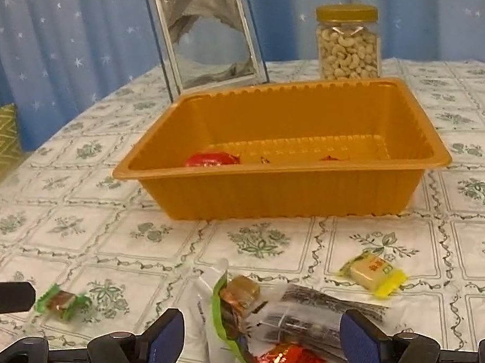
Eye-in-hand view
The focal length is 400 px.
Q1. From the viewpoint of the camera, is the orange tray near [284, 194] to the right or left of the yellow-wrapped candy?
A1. Left

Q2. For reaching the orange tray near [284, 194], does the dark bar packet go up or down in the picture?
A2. Up

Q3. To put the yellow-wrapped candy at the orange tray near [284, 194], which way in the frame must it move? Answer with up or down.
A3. Up

